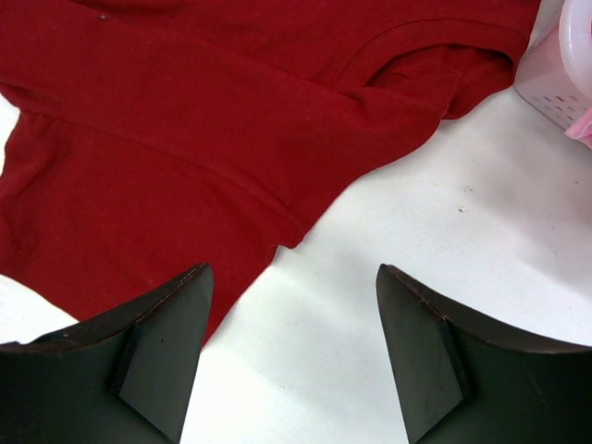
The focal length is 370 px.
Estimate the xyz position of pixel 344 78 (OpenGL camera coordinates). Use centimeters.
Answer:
(3.7, 10.0, -25.6)

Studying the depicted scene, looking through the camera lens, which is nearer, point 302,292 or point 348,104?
point 348,104

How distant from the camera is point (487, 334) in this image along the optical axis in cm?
7.4

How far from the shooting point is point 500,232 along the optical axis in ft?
0.92

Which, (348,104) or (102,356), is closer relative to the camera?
(102,356)

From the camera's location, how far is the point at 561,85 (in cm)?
20.5

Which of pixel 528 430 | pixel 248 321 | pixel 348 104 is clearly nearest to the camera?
pixel 528 430

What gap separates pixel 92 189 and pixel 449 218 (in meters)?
0.26

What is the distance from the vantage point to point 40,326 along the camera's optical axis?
26.6 cm

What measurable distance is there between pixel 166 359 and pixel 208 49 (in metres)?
0.22

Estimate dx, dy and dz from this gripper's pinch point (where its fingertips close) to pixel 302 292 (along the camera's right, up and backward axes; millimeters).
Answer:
(8, -34, -127)

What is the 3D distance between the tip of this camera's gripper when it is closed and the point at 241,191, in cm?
12.4

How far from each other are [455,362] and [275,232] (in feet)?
0.63

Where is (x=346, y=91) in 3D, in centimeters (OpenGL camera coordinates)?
(3.8, 9.1, -25.7)

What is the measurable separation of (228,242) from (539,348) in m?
0.22

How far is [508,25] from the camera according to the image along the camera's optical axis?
252 millimetres

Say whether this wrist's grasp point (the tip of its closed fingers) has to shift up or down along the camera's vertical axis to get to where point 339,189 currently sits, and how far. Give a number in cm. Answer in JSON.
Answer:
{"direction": "up", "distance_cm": 4.4}

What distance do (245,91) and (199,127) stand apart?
41 millimetres

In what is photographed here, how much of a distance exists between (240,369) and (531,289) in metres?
0.24

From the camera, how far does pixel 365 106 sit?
246 mm

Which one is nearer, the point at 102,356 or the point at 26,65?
the point at 102,356

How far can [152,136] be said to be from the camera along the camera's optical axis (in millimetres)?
255

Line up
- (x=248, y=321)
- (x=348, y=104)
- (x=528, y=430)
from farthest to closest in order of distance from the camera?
(x=248, y=321) > (x=348, y=104) > (x=528, y=430)

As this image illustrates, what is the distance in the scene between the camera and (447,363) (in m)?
0.08

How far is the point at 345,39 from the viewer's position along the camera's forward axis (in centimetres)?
25.4

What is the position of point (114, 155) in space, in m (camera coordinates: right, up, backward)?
(-0.126, 0.046, -0.256)

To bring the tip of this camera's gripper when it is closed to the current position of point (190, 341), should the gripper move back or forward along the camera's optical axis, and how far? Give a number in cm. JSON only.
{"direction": "back", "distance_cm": 3.0}
